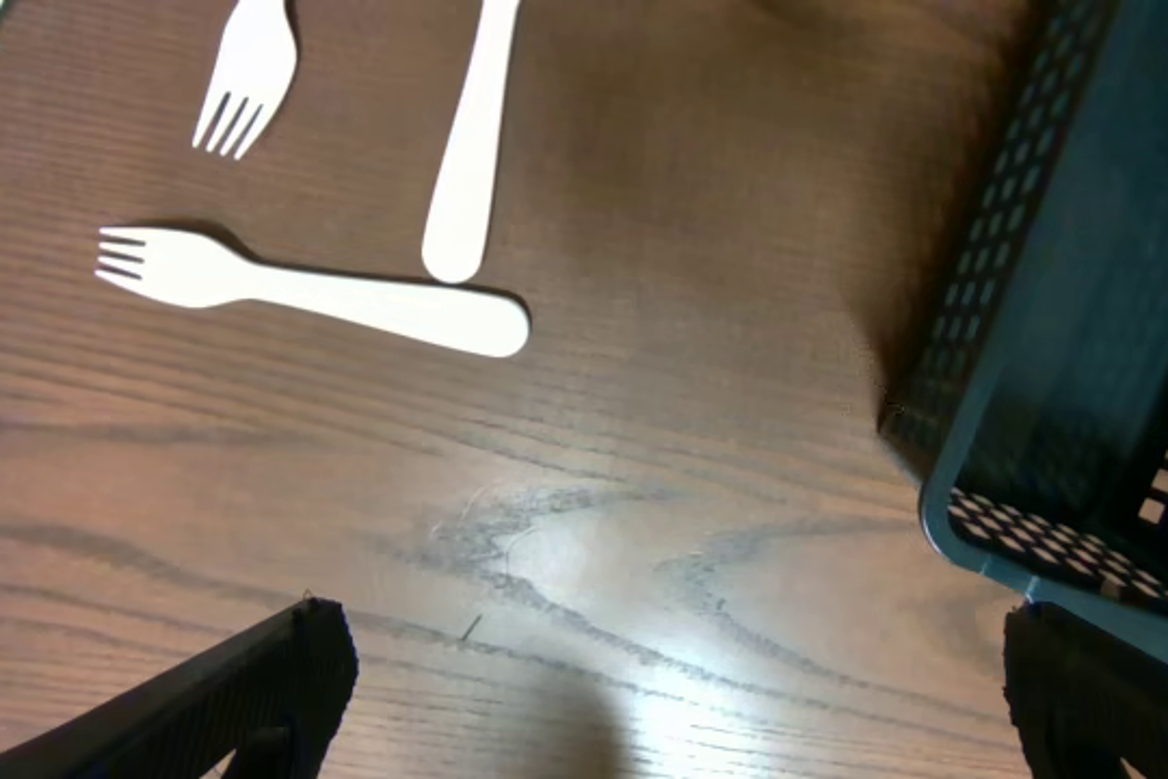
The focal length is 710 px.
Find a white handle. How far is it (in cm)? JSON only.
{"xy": [463, 321], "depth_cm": 26.6}
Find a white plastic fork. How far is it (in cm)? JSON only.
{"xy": [167, 262], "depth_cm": 25.8}
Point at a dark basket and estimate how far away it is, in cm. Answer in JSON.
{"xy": [1119, 425], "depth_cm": 28.3}
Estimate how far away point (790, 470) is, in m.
0.28
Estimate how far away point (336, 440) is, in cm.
27.1
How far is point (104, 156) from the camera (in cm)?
25.4
